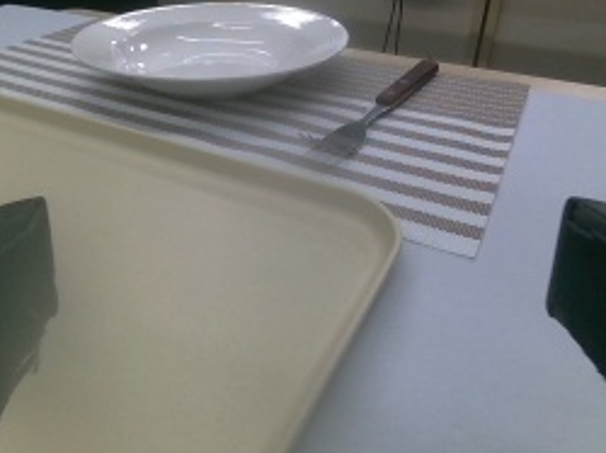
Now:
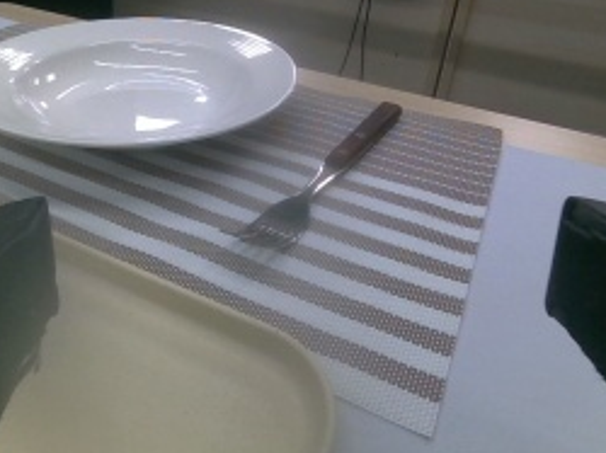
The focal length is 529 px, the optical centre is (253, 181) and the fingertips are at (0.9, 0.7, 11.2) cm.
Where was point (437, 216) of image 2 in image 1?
[472, 135]
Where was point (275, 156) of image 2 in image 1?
[332, 100]
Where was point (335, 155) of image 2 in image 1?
[384, 96]
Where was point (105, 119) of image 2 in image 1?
[190, 72]
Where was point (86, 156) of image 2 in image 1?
[176, 103]
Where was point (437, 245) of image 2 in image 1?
[473, 153]
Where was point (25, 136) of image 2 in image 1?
[130, 82]
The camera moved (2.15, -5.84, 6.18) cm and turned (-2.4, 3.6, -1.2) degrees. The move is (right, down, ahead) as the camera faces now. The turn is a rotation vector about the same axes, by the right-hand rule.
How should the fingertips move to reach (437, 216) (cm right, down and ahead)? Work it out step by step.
Same point in image 1: (472, 135)
Lens distortion: small
Corrected for the turn = (472, 135) rotated by (2.4, -3.6, 1.2) degrees = (436, 118)
Parallax in y = 118 - 216 = -98 px
Pixels from centre = 118 - 181 = -63 px
Depth = (focal length * move down - pixels from centre * move ahead) / parallax = (529 * (-5.84) - (-63) * 6.18) / (-98) = (-3089.36 - (-389.34)) / (-98) = -2700.02 / (-98) = 27.6 cm
Right of the camera = (x - centre x) * depth / focal length = (437 - 253) * 27.6 / 529 = 9.6 cm
Down from the camera = (y - centre y) * depth / focal length = (216 - 181) * 27.6 / 529 = 1.8 cm
Offset = (right, down, depth) - fingertips = (9.6, 1.8, 27.6) - (0.9, 0.7, 11.2) = (8.7, 1.1, 16.4) cm
Between the fingers? no
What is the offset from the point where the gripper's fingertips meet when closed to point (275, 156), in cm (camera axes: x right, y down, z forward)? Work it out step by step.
Same point in image 1: (332, 100)
Lens distortion: small
Corrected for the turn = (332, 100) rotated by (2.4, -3.6, 1.2) degrees = (301, 79)
Parallax in y = 79 - 156 = -77 px
Pixels from centre = 79 - 181 = -102 px
Depth = (focal length * move down - pixels from centre * move ahead) / parallax = (529 * (-5.84) - (-102) * 6.18) / (-77) = (-3089.36 - (-630.36)) / (-77) = -2459 / (-77) = 31.9 cm
Right of the camera = (x - centre x) * depth / focal length = (275 - 253) * 31.9 / 529 = 1.3 cm
Down from the camera = (y - centre y) * depth / focal length = (156 - 181) * 31.9 / 529 = -1.5 cm
Offset = (right, down, depth) - fingertips = (1.3, -1.5, 31.9) - (0.9, 0.7, 11.2) = (0.4, -2.2, 20.7) cm
Between the fingers? no
